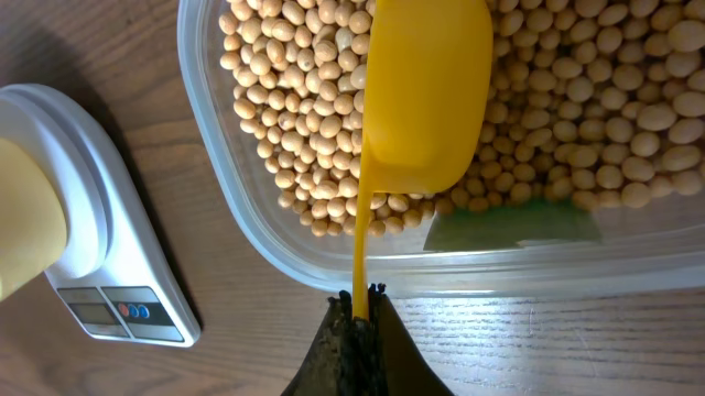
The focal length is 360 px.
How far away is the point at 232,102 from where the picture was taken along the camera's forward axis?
0.392 feet

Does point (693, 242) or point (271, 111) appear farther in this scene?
point (271, 111)

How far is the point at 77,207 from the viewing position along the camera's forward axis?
23.6 centimetres

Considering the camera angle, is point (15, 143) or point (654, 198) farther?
point (15, 143)

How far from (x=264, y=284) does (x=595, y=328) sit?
186 millimetres

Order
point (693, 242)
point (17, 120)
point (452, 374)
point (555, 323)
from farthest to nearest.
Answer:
point (17, 120) > point (452, 374) > point (555, 323) > point (693, 242)

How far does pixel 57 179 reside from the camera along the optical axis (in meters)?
0.231

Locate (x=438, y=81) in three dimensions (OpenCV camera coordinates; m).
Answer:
(0.020, -0.025, 0.079)

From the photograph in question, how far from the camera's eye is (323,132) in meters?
0.118

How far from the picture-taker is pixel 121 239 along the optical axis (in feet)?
0.824

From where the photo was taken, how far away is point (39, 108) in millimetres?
228

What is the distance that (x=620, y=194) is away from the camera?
0.324 ft

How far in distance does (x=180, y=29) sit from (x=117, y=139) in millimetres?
184

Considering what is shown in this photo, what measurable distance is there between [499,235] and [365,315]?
5.2cm

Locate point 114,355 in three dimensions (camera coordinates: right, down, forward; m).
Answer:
(-0.246, 0.167, 0.370)

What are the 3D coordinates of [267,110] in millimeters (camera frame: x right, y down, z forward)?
(-28, -29, 120)

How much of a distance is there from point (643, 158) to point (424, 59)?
67 mm

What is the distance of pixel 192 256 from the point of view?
262 mm

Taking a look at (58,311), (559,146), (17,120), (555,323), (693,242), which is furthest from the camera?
(58,311)

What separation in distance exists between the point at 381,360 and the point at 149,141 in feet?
0.774

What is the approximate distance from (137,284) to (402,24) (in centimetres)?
27.4

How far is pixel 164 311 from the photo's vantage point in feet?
0.875

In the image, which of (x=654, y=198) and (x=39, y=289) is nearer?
(x=654, y=198)
